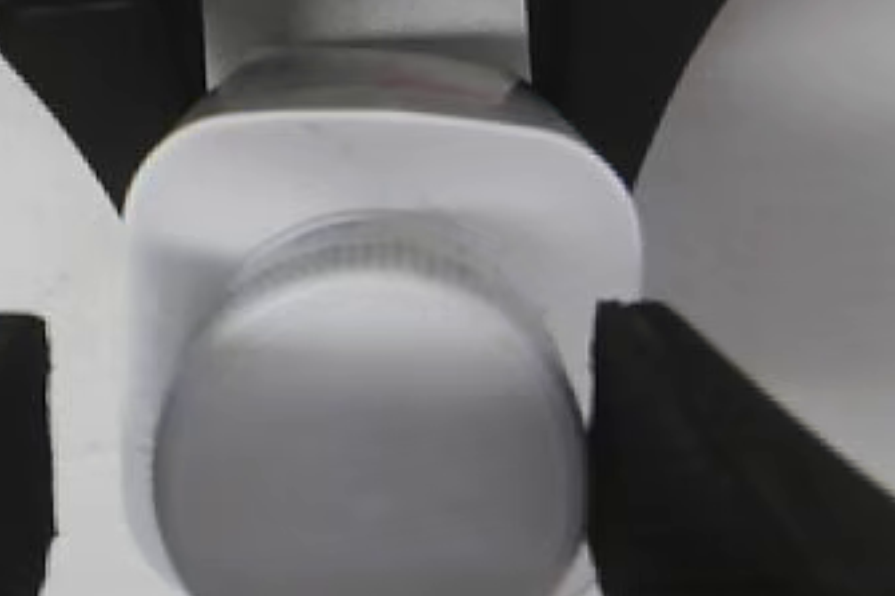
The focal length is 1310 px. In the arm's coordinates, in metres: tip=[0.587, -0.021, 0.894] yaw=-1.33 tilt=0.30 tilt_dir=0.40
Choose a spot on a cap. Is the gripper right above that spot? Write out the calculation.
Cap: pixel (367, 453)
Where the gripper would land: (322, 407)
Offset right in the picture ≈ 0.004 m
Offset up in the picture ≈ 0.000 m
Picture right, in the arm's axes = (cos(yaw), sin(yaw)) = (cos(-1.33), sin(-1.33)) = (0.238, -0.971)
Picture up, in the arm's axes = (-sin(yaw), cos(yaw)) = (0.971, 0.238)
Move = offset right * picture right + offset up * picture up = 0.004 * (0.238, -0.971) + 0.000 * (0.971, 0.238) = (0.001, -0.004) m
Goal = tip + move = (0.587, -0.021) + (0.001, -0.004) = (0.588, -0.025) m
Length of the move = sqrt(0.001^2 + (-0.004)^2) = 0.004 m
Lined up (within 0.02 m)? 0.004 < 0.02, so yes
